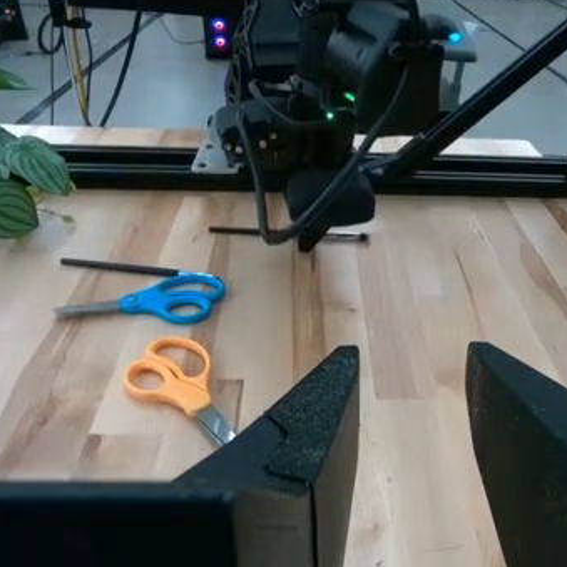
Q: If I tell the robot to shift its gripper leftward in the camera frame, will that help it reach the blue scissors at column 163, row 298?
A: Yes.
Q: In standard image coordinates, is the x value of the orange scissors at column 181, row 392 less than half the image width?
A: Yes.
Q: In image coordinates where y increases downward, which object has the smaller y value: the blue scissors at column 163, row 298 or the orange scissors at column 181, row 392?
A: The blue scissors.
